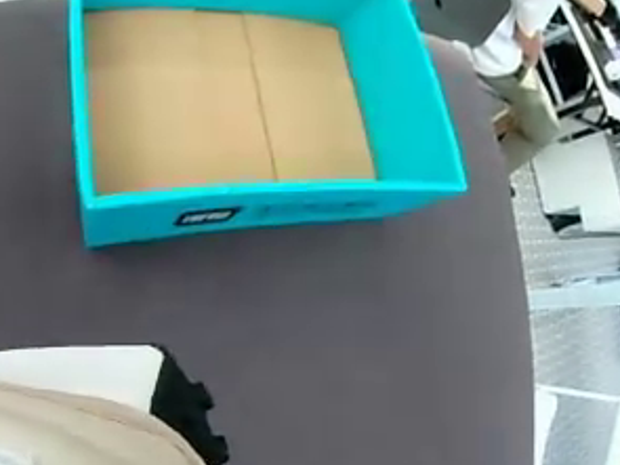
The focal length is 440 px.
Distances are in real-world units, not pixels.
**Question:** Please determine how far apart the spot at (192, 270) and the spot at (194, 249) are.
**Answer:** 2.2cm

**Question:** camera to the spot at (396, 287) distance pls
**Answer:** 56.2cm

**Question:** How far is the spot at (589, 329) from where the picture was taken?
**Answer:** 230.7cm

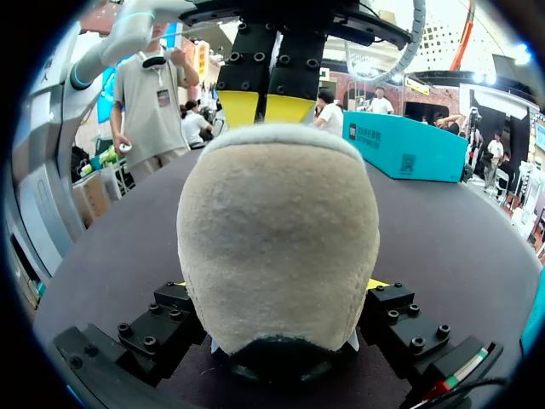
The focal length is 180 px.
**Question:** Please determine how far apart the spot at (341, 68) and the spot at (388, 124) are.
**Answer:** 572.3cm

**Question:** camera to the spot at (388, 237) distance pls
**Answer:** 18.4cm

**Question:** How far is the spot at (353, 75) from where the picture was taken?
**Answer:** 400.7cm

